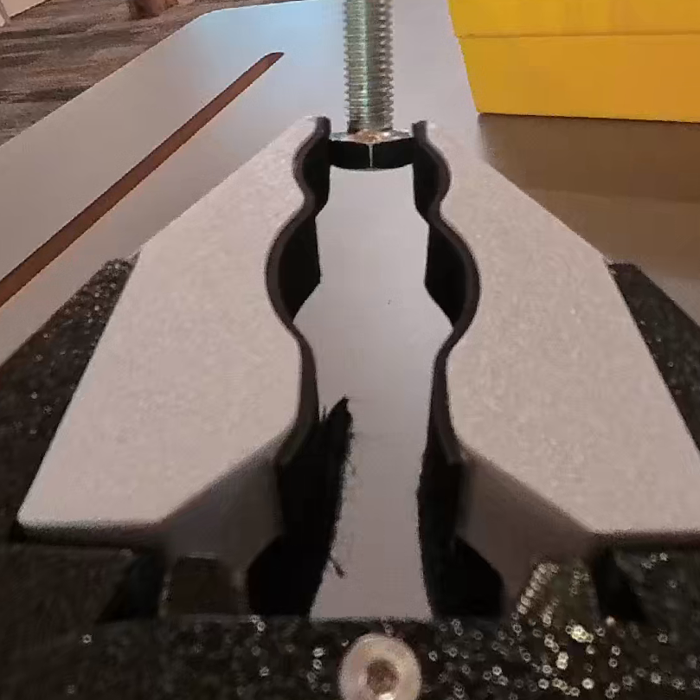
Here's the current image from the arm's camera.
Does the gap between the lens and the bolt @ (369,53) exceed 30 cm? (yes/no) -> No
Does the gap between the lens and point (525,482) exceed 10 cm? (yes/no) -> No
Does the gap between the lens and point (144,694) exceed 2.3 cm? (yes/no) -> Yes
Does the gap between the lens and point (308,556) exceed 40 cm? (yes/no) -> No
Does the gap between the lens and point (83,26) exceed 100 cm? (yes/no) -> Yes
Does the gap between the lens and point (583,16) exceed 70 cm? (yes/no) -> No
